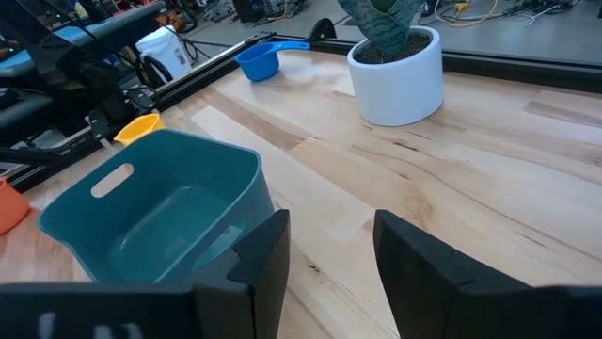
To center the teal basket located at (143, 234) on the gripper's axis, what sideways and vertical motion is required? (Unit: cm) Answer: left by 19.0 cm, down by 12.7 cm
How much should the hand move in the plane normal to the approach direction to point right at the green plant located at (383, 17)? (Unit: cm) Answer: right by 6.4 cm, up by 9.2 cm
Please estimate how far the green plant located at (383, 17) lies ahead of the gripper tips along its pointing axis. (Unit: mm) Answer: 231 mm
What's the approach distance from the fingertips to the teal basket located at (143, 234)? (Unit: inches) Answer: 7.7 in
